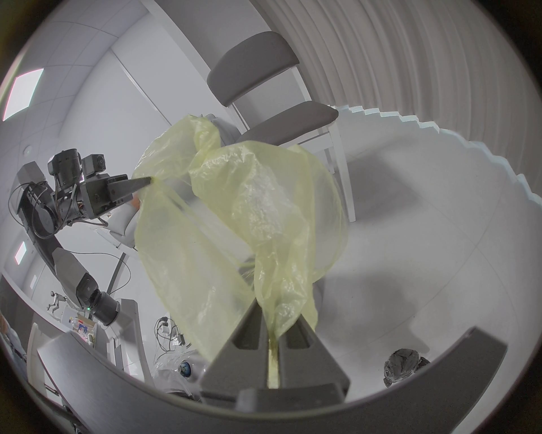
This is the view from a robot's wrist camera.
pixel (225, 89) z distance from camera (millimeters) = 497
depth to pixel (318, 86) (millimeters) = 1526
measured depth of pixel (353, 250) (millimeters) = 496
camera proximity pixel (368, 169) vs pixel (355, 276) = pixel (355, 276)
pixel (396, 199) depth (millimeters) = 507
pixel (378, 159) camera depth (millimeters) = 692
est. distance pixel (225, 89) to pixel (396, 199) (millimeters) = 883
